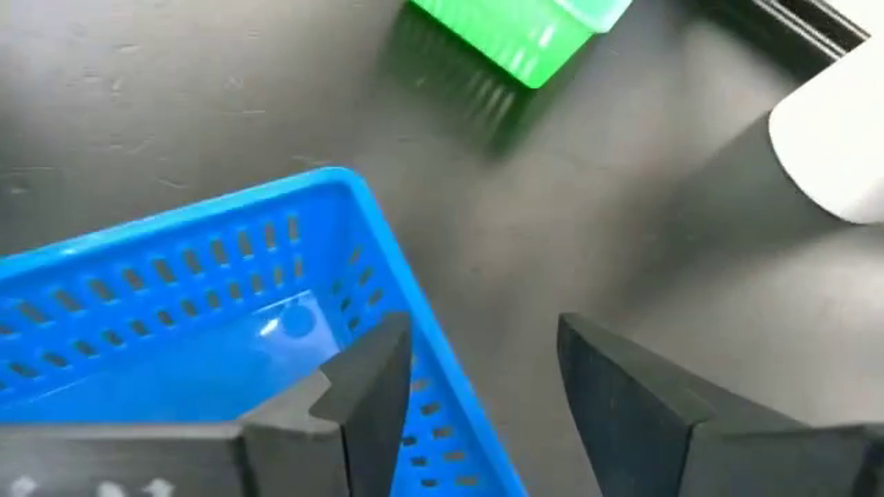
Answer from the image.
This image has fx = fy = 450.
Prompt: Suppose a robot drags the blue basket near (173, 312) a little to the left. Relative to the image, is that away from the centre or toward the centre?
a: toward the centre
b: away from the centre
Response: b

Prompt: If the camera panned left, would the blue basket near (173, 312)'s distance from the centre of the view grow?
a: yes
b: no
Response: b

